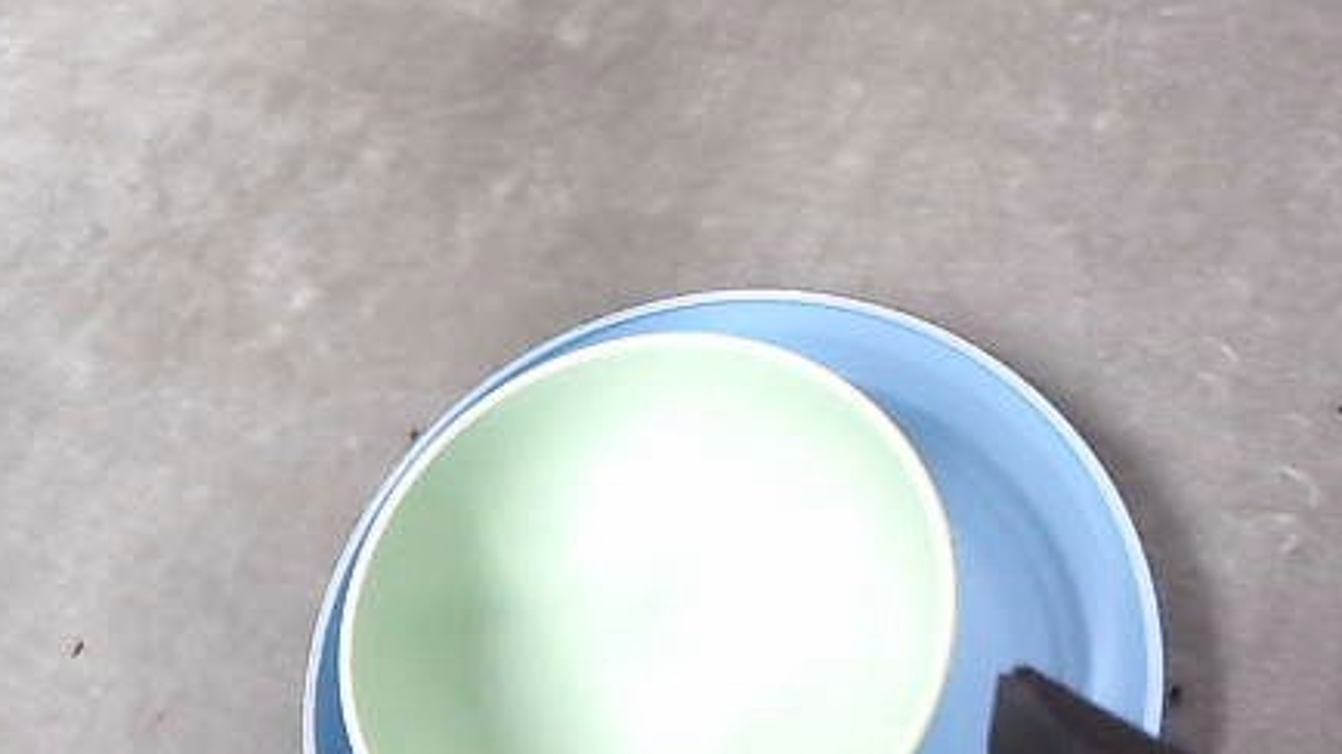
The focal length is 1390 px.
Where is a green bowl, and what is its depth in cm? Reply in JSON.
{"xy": [650, 601], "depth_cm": 33.7}
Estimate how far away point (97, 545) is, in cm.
44.4
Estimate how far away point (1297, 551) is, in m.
0.31
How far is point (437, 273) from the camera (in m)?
0.45
